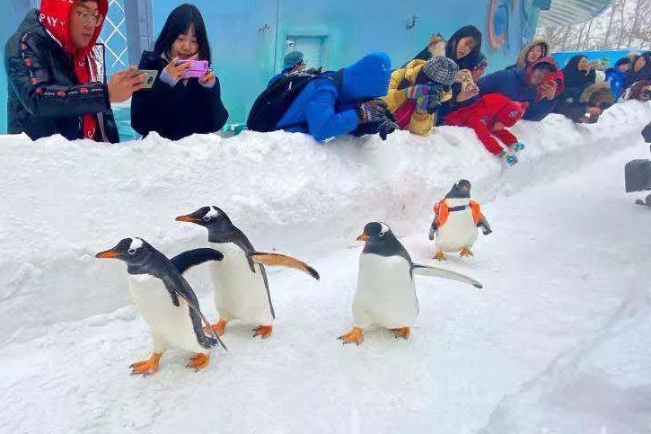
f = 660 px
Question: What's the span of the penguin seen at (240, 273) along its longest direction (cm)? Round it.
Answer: 62cm

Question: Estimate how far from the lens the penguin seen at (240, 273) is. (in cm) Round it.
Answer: 286cm

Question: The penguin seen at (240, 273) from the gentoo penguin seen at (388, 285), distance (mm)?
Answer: 646mm

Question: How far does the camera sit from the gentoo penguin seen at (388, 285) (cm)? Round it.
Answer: 288cm

